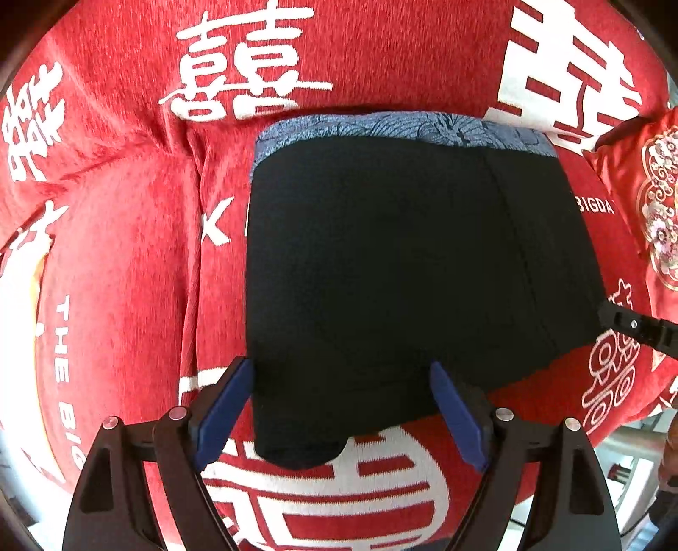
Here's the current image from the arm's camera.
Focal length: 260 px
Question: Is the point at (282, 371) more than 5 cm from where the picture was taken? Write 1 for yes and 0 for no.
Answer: 1

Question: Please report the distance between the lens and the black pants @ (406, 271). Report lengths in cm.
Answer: 12.8 cm or so.

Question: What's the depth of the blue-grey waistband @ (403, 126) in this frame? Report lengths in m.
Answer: That's 0.151 m.

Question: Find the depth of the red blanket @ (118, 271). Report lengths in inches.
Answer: It's 7.9 in away.

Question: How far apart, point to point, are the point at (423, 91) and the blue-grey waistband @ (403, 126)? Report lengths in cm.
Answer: Close to 11.0 cm.

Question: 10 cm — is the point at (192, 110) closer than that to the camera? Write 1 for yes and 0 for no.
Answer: 0

